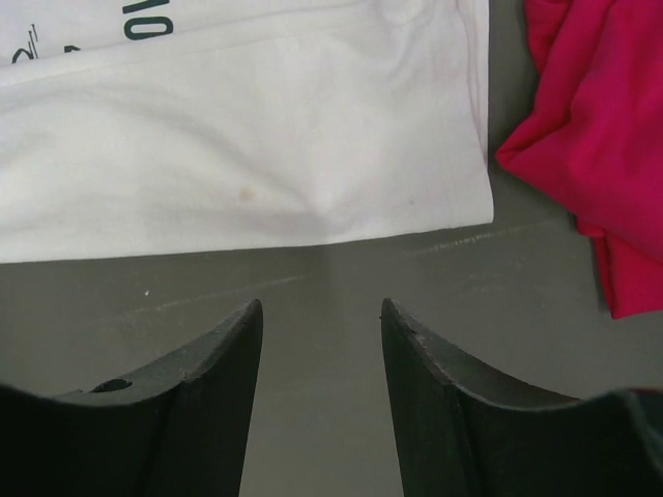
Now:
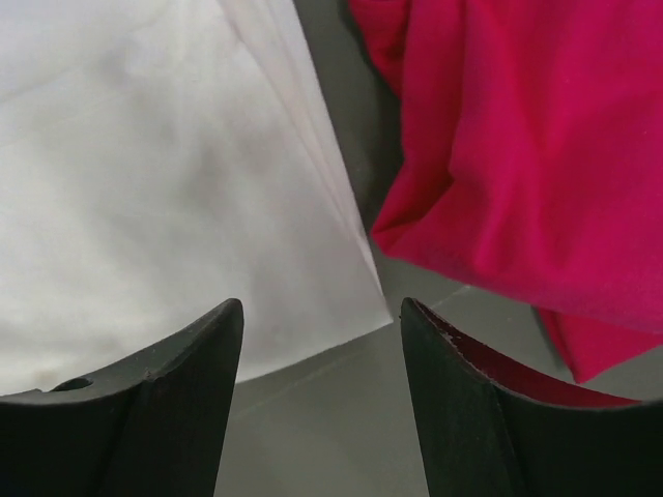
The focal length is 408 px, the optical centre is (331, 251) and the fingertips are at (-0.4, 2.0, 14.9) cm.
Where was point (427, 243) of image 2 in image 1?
[535, 159]
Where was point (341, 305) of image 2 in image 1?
[459, 197]
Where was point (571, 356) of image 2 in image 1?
[614, 295]
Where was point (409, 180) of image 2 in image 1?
[533, 120]
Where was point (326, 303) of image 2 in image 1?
[449, 192]
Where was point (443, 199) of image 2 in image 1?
[557, 131]
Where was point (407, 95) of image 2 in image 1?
[549, 66]
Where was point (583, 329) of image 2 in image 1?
[630, 270]
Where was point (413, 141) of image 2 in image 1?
[544, 96]
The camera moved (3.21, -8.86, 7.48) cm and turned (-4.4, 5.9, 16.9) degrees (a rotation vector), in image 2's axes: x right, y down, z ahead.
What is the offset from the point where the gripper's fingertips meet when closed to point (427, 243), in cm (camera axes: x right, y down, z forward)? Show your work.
Same point in image 1: (535, 159)
Lens distortion: small
Without the rotation = (535, 159) rotated by (4.4, -5.9, -16.9) degrees = (451, 81)
Parallax in y = 81 − 243 = -162 px
Pixels from centre = 81 − 251 = -170 px
Depth = (focal length × move down − pixels from centre × move ahead) / parallax = (408 × (-8.86) − (-170) × 7.48) / (-162) = (-3614.88 − (-1271.6)) / (-162) = -2343.28 / (-162) = 14.5 cm
Right of the camera = (x − centre x) × depth / focal length = (427 − 331) × 14.5 / 408 = 3.4 cm
Down from the camera = (y − centre y) × depth / focal length = (243 − 251) × 14.5 / 408 = -0.3 cm
Offset = (right, down, depth) − fingertips = (3.4, -0.3, 14.5) − (-0.4, 2.0, 14.9) = (3.8, -2.3, -0.4) cm
Between the fingers? no
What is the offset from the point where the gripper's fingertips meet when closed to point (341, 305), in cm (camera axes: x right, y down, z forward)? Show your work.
Same point in image 1: (459, 197)
Lens distortion: small
Without the rotation = (459, 197) rotated by (4.4, -5.9, -16.9) degrees = (391, 138)
Parallax in y = 138 − 305 = -167 px
Pixels from centre = 138 − 251 = -113 px
Depth = (focal length × move down − pixels from centre × move ahead) / parallax = (408 × (-8.86) − (-113) × 7.48) / (-167) = (-3614.88 − (-845.24)) / (-167) = -2769.64 / (-167) = 16.6 cm
Right of the camera = (x − centre x) × depth / focal length = (341 − 331) × 16.6 / 408 = 0.4 cm
Down from the camera = (y − centre y) × depth / focal length = (305 − 251) × 16.6 / 408 = 2.2 cm
Offset = (right, down, depth) − fingertips = (0.4, 2.2, 16.6) − (-0.4, 2.0, 14.9) = (0.8, 0.2, 1.7) cm
Between the fingers? maybe
